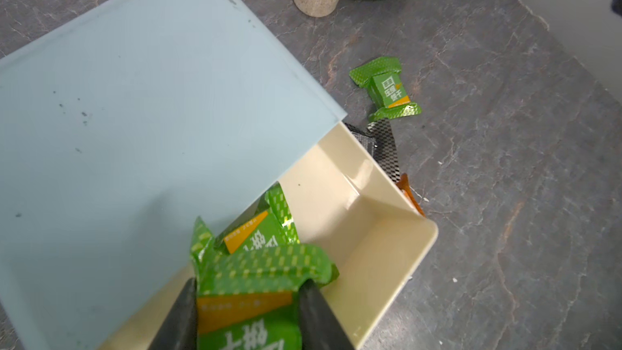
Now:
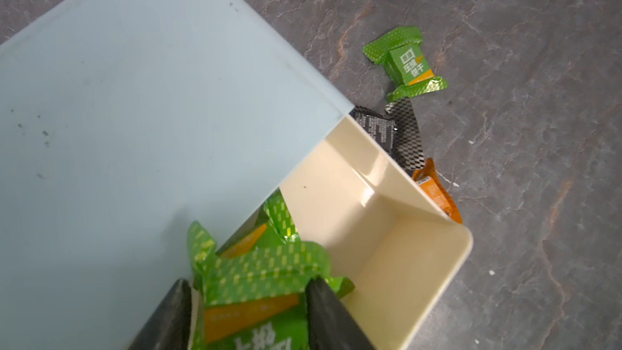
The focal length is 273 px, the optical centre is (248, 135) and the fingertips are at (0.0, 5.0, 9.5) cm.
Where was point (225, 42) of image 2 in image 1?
[244, 52]
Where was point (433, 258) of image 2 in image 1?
[404, 249]
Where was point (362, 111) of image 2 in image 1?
[348, 127]
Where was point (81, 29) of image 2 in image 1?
[120, 29]
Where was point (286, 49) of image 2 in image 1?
[292, 62]
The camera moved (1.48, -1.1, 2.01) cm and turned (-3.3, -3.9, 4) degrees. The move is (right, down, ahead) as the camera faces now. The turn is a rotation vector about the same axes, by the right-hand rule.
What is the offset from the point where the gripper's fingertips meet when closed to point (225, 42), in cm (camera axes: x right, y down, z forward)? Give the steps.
Same point in image 1: (244, 52)
Lens distortion: small
With the camera's turn undone = (244, 52) rotated by (3.3, 3.9, -4) degrees = (256, 34)
Parallax in x = 256 - 225 = 31 px
Pixels from centre = 256 - 248 = 8 px
Depth = (focal length × move right - pixels from centre × move ahead) / parallax = (273 × 1.48 - 8 × 2.01) / 31 = (404.04 - 16.08) / 31 = 387.96 / 31 = 12.5 cm
Right of the camera ≈ -1.1 cm
Down from the camera ≈ -4.0 cm
Offset = (right, down, depth) - fingertips = (-1.1, -4.0, 12.5) - (0.0, 5.0, 9.5) = (-1.1, -9.0, 3.0) cm
Would the fingertips close on that exact spot? no
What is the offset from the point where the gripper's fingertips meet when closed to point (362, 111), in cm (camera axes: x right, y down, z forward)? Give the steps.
Same point in image 1: (348, 127)
Lens distortion: small
With the camera's turn undone = (348, 127) rotated by (3.3, 3.9, -4) degrees = (369, 103)
Parallax in y = 103 - 111 = -8 px, too small to triangulate
Depth ≈ 28.1 cm
Right of the camera = (x - centre x) × depth / focal length = (362 - 248) × 28.1 / 273 = 11.7 cm
Down from the camera = (y - centre y) × depth / focal length = (111 - 135) × 28.1 / 273 = -2.5 cm
Offset = (right, down, depth) - fingertips = (11.7, -2.5, 28.1) - (0.0, 5.0, 9.5) = (11.7, -7.5, 18.6) cm
Would the fingertips close on that exact spot? no
